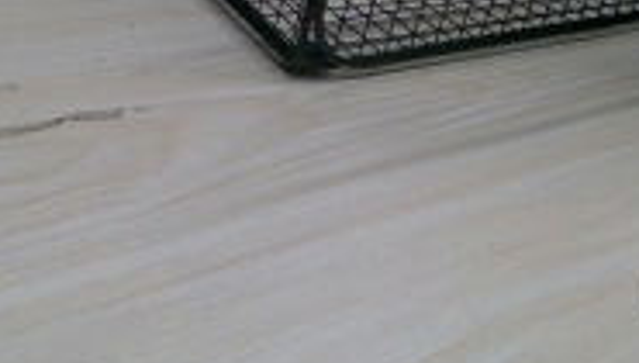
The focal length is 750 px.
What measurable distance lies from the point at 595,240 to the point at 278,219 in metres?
0.105

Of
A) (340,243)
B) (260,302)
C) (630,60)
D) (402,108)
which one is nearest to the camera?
(260,302)

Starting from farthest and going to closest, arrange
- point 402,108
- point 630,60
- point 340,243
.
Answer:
point 630,60, point 402,108, point 340,243

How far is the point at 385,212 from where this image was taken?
24.4 cm

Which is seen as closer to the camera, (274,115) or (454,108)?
(274,115)

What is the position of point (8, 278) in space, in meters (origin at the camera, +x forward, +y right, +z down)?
(0.190, -0.081, 0.025)

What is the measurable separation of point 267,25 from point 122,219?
123 mm

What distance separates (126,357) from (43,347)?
0.78 inches

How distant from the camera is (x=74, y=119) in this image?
24.7cm

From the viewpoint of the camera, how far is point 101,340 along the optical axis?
0.601ft

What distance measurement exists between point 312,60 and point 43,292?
0.147 m

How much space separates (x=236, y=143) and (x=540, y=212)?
0.104m

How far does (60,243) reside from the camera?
0.204 meters

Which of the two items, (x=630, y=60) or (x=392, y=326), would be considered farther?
(x=630, y=60)

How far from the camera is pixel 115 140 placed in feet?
0.798

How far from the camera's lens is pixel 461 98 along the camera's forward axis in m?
0.311

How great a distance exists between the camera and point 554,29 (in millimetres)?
368

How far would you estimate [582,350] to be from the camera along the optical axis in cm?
21.6

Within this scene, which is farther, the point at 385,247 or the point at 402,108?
the point at 402,108

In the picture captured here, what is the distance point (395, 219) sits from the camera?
9.56 inches

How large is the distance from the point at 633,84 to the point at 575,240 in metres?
0.129

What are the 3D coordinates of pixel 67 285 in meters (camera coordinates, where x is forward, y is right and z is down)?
(0.193, -0.066, 0.027)

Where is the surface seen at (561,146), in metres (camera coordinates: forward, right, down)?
(0.296, 0.090, -0.014)
